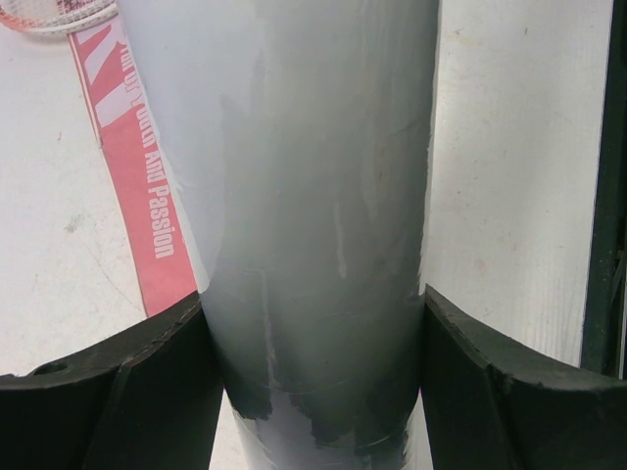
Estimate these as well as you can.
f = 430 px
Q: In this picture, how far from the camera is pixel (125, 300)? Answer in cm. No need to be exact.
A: Around 38 centimeters
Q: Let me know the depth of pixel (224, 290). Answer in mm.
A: Around 95 millimeters
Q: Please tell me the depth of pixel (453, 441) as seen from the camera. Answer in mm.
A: Around 92 millimeters
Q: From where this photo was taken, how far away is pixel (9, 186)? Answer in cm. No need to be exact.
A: Around 46 centimeters
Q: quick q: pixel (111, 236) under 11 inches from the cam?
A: No
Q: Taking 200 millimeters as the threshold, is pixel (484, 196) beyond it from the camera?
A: Yes
